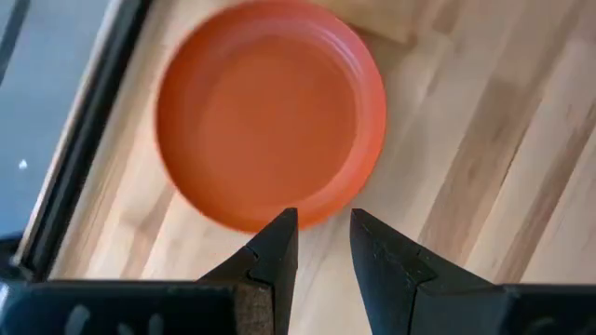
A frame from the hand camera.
Report the depth value at the spot at column 169, row 132. Report lengths in centimeters. 27.1 centimeters
Report the depth value at the spot at column 258, row 60. Report lengths in centimeters. 27.3 centimeters
Report the depth value at the spot at column 102, row 178. Report lengths in centimeters. 30.7 centimeters
Report the depth value at the spot at column 386, row 230. Report lengths in centimeters. 8.7 centimeters
Report the depth value at the spot at column 157, row 161. Report lengths in centimeters. 29.8 centimeters
Report the depth value at the spot at column 264, row 259. Report lengths in centimeters. 6.7 centimeters
